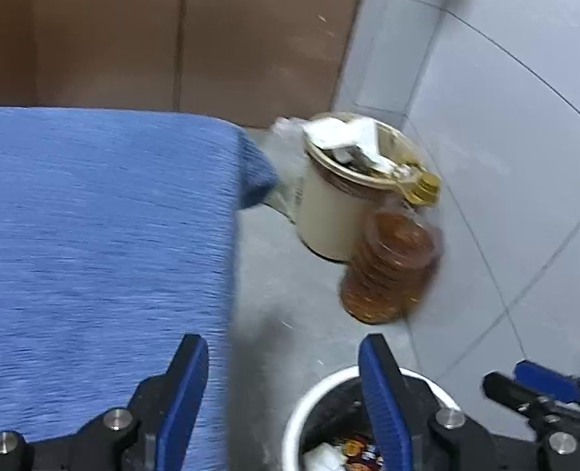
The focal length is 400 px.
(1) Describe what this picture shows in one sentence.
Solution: A gripper reaches in beside a surface covered with blue cloth, with a full waste bin, a yellow-capped plastic bottle of brownish liquid and another round white-rimmed container on the floor next to a tiled wall.
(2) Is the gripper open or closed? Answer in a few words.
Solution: It is open.
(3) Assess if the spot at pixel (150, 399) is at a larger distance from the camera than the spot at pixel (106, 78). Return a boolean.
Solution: False
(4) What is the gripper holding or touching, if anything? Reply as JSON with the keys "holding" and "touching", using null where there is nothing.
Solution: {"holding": null, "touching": null}
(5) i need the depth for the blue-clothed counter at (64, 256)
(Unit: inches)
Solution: 10.6
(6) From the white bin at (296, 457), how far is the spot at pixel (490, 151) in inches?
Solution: 21.9
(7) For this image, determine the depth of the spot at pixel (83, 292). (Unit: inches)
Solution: 9.9
